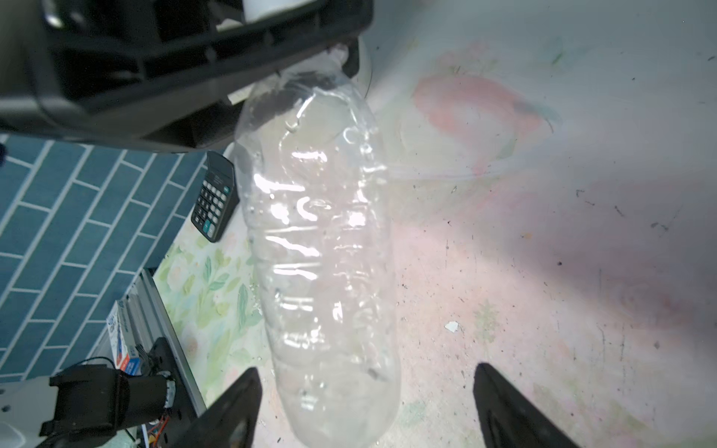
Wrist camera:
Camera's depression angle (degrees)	54
